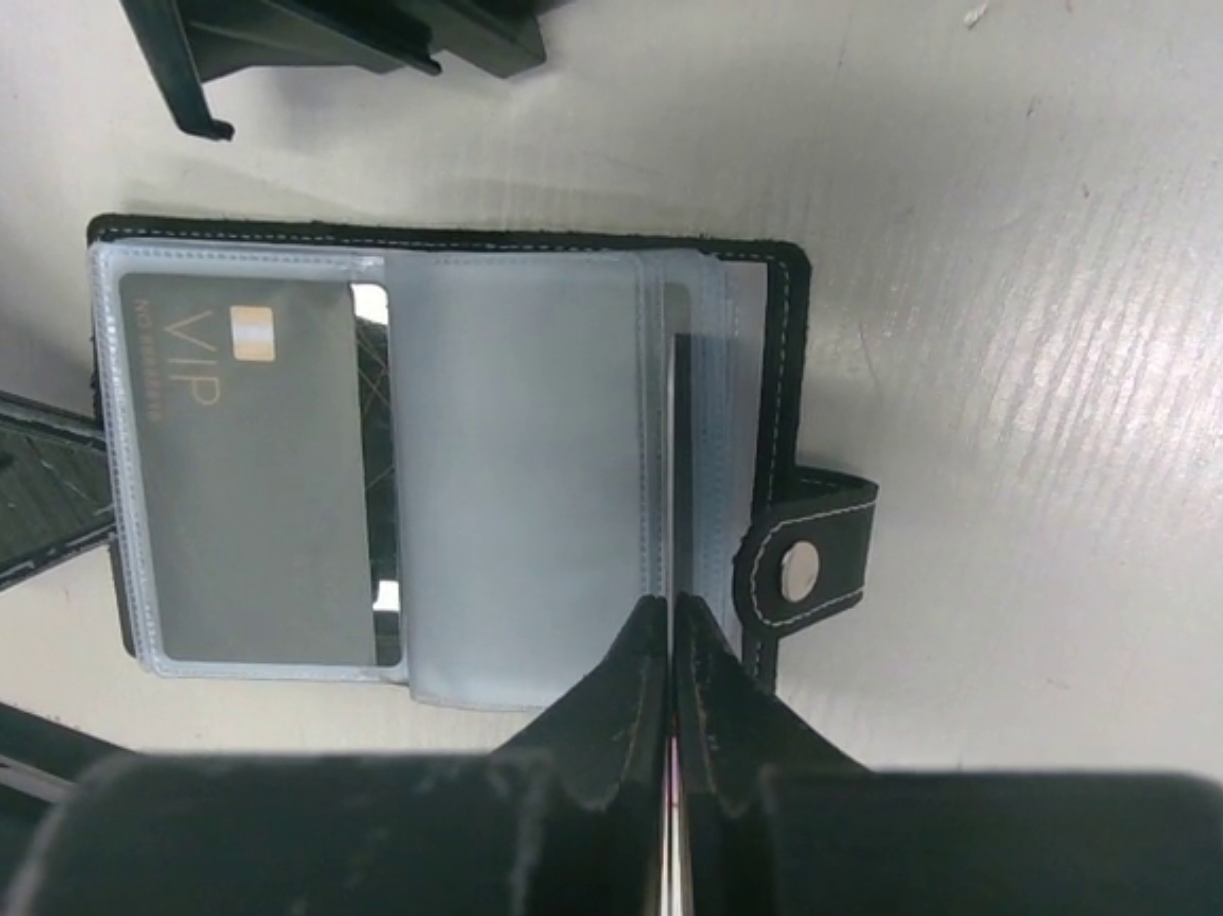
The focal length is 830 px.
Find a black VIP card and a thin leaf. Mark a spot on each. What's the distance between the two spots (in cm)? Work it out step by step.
Black VIP card: pixel (251, 478), depth ≈ 17.5 cm
Thin leaf: pixel (670, 425), depth ≈ 15.2 cm
Difference across the image ≈ 9.0 cm
Depth difference = 17.5 - 15.2 = 2.3 cm
Total distance = sqrt(difference across the image^2 + depth difference^2) = sqrt(9.0^2 + 2.3^2) = 9.3 cm
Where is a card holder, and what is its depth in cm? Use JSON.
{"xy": [530, 467], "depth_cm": 16.1}
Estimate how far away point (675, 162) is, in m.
0.153
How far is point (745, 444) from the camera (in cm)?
15.4
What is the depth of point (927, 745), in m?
0.170
